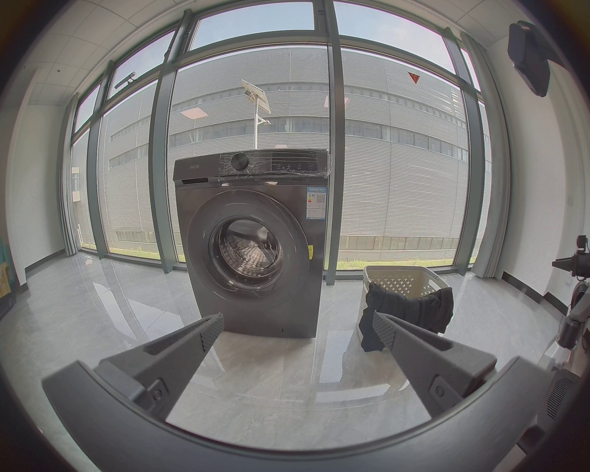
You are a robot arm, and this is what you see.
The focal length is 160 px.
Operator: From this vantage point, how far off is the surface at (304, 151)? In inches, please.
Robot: 19.0 in
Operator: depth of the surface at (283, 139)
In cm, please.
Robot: 105.6 cm
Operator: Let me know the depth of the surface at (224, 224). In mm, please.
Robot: 566 mm
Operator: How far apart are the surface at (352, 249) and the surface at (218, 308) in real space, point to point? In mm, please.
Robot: 1061 mm
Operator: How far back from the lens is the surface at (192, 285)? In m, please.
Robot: 0.641 m
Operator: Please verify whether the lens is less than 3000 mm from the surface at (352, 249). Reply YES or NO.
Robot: YES
